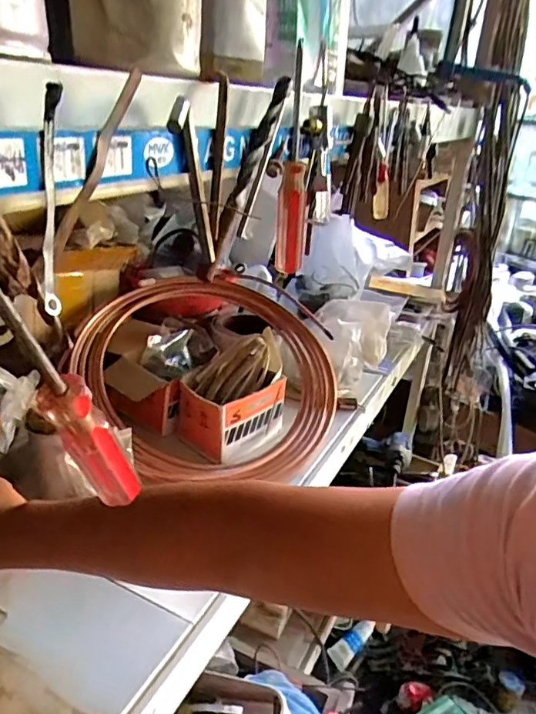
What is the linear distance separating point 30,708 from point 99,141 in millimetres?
406

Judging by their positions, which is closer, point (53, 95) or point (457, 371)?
point (53, 95)

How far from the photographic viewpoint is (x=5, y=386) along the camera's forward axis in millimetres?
545

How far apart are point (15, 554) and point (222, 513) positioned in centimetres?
19.6

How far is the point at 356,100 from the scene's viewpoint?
1.570ft

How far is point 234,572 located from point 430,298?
33.63 inches

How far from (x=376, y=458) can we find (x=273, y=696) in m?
0.685

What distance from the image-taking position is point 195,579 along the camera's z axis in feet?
1.306

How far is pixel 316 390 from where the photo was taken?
2.635 feet

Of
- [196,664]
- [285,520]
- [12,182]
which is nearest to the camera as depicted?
[12,182]

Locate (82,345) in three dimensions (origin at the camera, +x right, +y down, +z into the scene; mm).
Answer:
(-235, -15, 684)

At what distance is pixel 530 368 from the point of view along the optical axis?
1528 mm

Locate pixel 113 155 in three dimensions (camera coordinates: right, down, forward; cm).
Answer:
(-6.3, -8.3, 22.1)

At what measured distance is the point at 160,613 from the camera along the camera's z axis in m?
0.473

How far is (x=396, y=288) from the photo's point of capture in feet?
3.792

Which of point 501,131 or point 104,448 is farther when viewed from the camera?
point 501,131

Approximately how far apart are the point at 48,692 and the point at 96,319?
1.415 feet

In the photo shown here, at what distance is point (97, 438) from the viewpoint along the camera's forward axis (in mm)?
247

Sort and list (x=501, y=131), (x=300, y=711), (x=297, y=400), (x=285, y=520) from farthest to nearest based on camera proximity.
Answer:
(x=501, y=131), (x=297, y=400), (x=300, y=711), (x=285, y=520)

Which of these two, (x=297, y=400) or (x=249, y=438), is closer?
(x=249, y=438)

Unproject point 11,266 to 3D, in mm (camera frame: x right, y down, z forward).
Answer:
(-88, -31, 186)

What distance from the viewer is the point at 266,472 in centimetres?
64.7

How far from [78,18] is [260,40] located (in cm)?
13.5
